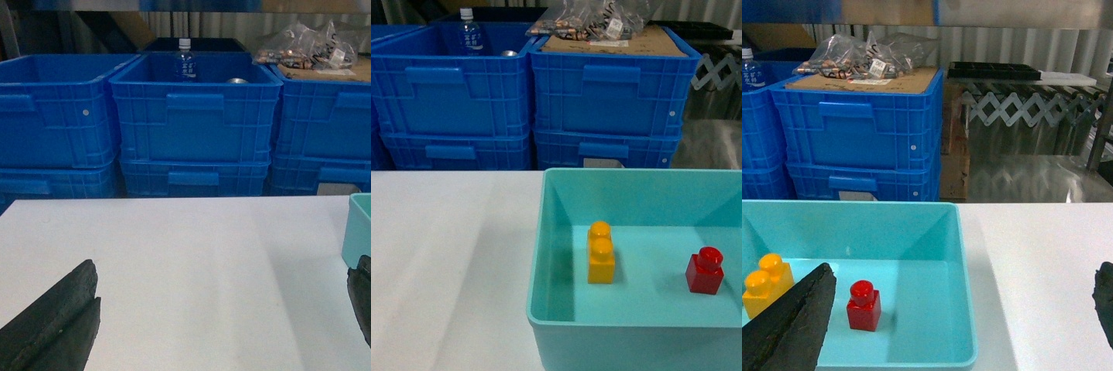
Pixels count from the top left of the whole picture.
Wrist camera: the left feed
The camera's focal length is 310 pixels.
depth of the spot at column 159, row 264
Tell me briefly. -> 455 mm, roughly.
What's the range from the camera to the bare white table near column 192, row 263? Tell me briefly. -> 454 mm from the camera.
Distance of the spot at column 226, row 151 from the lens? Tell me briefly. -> I'd say 624 mm.
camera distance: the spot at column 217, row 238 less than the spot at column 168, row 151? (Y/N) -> Y
